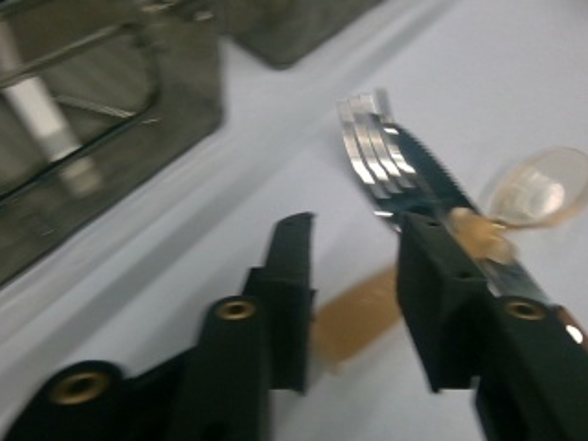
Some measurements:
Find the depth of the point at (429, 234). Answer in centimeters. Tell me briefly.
The point at (429, 234) sits 8.9 centimeters from the camera.
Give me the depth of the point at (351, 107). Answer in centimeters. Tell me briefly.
The depth of the point at (351, 107) is 18.4 centimeters.
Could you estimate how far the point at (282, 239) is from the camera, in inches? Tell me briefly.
In this image, the depth of the point at (282, 239) is roughly 3.6 inches.
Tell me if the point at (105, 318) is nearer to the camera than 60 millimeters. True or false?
false
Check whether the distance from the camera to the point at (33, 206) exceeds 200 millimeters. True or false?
false
